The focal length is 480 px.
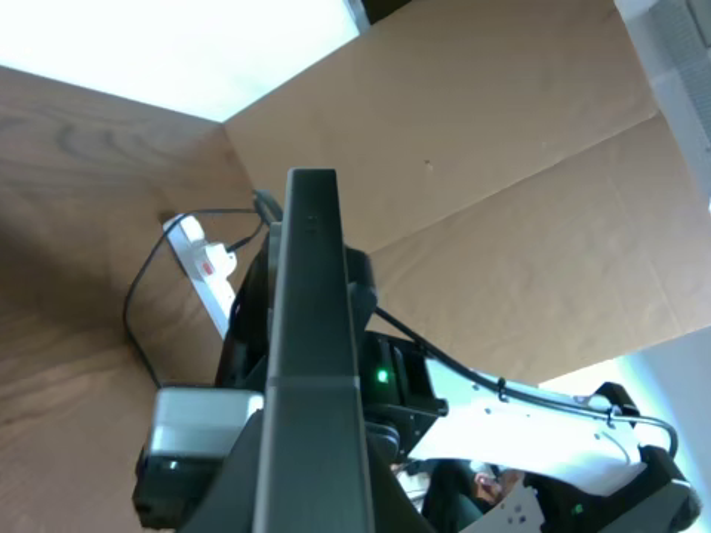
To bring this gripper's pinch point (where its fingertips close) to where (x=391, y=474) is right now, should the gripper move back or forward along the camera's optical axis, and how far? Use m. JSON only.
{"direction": "back", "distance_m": 0.025}

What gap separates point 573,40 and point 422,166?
1.110ft

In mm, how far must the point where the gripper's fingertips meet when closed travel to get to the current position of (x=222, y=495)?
33

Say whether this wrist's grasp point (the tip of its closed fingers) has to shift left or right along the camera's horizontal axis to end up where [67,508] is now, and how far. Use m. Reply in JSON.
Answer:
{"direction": "left", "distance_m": 0.217}

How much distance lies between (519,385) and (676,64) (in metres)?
3.36

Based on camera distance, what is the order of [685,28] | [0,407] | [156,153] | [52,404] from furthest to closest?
[685,28]
[156,153]
[52,404]
[0,407]

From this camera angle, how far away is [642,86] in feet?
2.88

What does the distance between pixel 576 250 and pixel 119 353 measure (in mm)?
826

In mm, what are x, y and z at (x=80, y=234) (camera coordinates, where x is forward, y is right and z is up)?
(504, -301, 35)

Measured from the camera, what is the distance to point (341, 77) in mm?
972

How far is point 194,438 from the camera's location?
16.6cm

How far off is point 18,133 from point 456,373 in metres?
0.50

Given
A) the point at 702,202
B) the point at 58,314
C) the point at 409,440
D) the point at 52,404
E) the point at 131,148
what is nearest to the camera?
the point at 409,440

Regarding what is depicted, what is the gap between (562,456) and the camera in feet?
1.14

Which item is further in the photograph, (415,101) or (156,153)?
(415,101)

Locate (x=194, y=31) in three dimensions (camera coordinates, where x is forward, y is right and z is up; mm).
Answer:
(660, -227, 331)

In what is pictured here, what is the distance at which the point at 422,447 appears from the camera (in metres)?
0.32

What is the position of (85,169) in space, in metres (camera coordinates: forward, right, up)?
(0.562, -0.330, 0.118)

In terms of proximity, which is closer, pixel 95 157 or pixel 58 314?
pixel 58 314

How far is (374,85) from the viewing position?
960mm

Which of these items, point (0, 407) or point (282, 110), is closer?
point (0, 407)

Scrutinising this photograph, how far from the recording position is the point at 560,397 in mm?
382

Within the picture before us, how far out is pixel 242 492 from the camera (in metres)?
0.07

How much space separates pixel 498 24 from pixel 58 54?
732 mm

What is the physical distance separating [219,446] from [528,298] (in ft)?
2.98

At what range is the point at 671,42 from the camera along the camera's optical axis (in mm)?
2901

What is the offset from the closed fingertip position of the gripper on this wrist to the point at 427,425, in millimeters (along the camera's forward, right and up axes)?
(216, 53, -68)
